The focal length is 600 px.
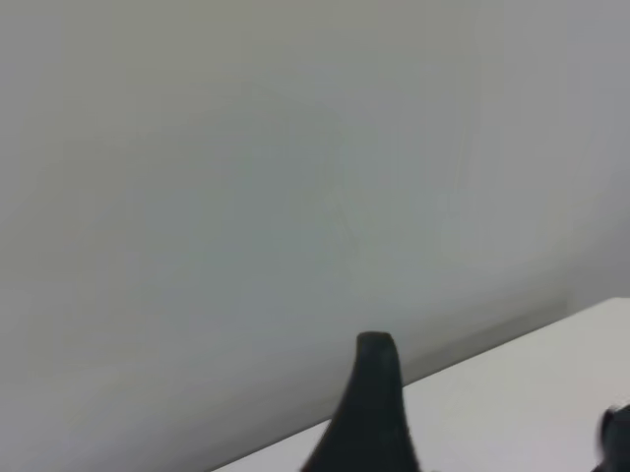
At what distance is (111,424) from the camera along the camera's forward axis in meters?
0.572

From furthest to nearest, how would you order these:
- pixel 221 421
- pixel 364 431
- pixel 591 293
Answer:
pixel 591 293 → pixel 221 421 → pixel 364 431

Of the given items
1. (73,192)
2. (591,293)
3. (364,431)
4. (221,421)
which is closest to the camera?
(364,431)

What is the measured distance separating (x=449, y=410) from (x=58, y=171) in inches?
17.85

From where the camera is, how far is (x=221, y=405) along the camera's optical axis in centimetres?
63.0

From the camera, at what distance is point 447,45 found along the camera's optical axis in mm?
585

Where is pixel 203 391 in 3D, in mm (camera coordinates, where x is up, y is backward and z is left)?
(-150, -610, 119)

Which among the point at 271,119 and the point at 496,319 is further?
the point at 496,319

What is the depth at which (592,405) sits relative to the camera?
667mm

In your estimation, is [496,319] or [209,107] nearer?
[209,107]

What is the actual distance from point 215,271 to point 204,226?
0.159 ft

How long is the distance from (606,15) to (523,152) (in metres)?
0.171

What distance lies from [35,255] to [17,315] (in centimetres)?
5.4

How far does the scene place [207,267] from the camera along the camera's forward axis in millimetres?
548

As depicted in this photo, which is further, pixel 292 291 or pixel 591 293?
pixel 591 293

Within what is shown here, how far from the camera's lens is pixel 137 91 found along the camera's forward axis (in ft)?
1.493

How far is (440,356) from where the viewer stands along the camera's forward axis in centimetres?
78.3

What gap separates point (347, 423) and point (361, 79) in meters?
0.492

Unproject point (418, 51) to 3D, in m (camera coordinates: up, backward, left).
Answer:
(0.181, -0.571, -0.092)

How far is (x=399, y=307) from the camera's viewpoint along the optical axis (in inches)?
27.71

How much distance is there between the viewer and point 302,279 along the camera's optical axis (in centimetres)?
61.2

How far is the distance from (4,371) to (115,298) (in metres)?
0.104

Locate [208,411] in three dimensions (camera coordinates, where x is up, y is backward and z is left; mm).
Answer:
(-173, -624, 117)
